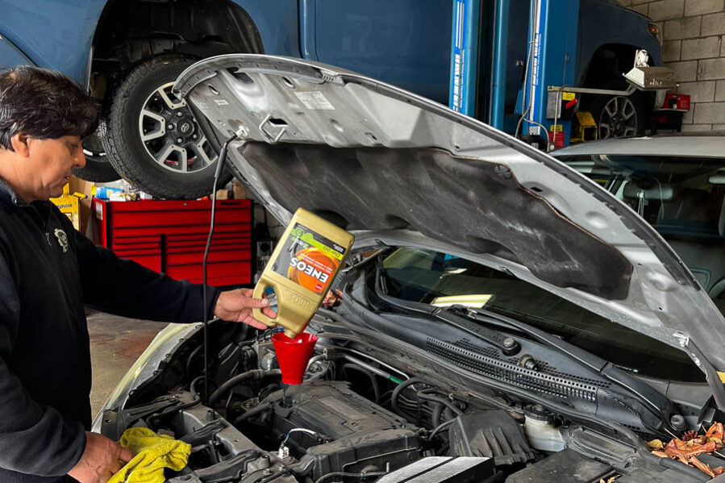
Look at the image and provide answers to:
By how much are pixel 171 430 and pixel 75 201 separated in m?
5.29

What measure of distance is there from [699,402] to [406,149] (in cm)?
92

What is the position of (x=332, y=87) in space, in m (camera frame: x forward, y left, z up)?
(1.24, 0.06, 0.31)

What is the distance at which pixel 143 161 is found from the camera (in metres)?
3.57

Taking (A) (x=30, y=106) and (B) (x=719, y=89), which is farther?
(B) (x=719, y=89)

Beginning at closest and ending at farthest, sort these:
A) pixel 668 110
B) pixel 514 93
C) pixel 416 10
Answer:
pixel 416 10, pixel 514 93, pixel 668 110

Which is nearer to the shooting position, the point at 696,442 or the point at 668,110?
the point at 696,442

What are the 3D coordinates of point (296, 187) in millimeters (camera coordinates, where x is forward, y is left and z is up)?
(1900, 204, 167)

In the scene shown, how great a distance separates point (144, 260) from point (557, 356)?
188 inches

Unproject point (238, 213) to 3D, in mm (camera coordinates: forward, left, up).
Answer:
(6117, 1233, 280)

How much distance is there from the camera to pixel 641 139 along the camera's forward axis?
2533mm

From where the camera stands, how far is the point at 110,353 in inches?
185

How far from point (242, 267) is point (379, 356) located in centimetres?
442

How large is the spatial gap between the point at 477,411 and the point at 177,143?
272cm

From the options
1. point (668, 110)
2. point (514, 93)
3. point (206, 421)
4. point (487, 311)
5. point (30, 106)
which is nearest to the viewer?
point (30, 106)

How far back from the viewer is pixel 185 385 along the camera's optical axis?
2.04 m

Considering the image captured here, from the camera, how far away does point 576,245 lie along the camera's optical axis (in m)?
1.34

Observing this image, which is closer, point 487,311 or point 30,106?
point 30,106

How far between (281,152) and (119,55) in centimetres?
233

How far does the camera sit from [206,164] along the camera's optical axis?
3.86 metres

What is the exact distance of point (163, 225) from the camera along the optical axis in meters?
5.75

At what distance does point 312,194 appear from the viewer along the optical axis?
1880 millimetres

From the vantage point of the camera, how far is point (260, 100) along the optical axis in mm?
1508
